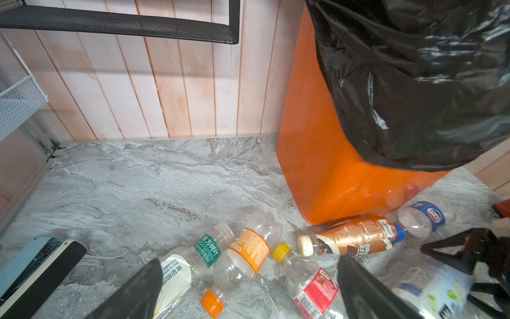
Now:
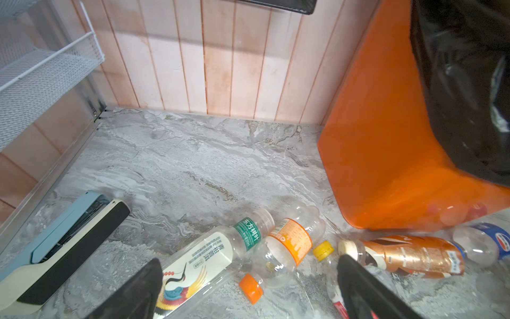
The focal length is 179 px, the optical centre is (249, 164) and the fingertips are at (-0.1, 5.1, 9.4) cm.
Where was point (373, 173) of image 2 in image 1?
[316, 173]
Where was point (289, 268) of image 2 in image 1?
[249, 276]
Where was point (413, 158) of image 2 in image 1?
[338, 157]
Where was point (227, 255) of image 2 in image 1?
[186, 275]
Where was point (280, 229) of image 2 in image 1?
[238, 240]
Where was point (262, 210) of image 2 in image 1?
[221, 224]
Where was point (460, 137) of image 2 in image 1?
[361, 136]
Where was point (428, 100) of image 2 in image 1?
[336, 108]
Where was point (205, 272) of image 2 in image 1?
[162, 296]
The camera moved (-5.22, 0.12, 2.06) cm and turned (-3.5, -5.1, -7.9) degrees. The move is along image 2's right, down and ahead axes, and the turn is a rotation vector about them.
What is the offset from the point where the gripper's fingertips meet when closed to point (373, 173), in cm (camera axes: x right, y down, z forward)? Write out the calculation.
Same point in image 1: (316, 173)
Lens distortion: small
With the camera's turn undone = (316, 173) rotated by (3.5, 5.1, 7.9) degrees = (333, 173)
Disparity in x = 333 - 373 = -40 px
Pixels from centre = 333 - 249 = 84 px
Depth = (focal length * move right - pixels from centre * move ahead) / disparity = (179 * (-5.22) - 84 * 2.06) / (-40) = (-934.38 - 173.04) / (-40) = -1107.42 / (-40) = 27.7 cm
Right of the camera: about 19.1 cm
Down from the camera: about 1.2 cm
Offset = (right, down, depth) - fingertips = (19.1, 1.2, 27.7) - (-0.1, 5.1, 9.4) = (19.2, -3.9, 18.3) cm
Would closing now pinch that exact spot? no
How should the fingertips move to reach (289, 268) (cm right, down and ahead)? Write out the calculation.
Same point in image 1: (249, 276)
Lens distortion: small
With the camera's turn undone = (249, 276) rotated by (3.5, 5.1, 7.9) degrees = (250, 261)
Disparity in x = 250 - 289 = -39 px
Pixels from centre = 250 - 249 = 1 px
Depth = (focal length * move right - pixels from centre * move ahead) / disparity = (179 * (-5.22) - 1 * 2.06) / (-39) = (-934.38 - 2.06) / (-39) = -936.44 / (-39) = 24.0 cm
Right of the camera: about 5.3 cm
Down from the camera: about 13.0 cm
Offset = (right, down, depth) - fingertips = (5.3, 13.0, 24.0) - (-0.1, 5.1, 9.4) = (5.4, 7.9, 14.6) cm
Would closing now pinch that exact spot? no
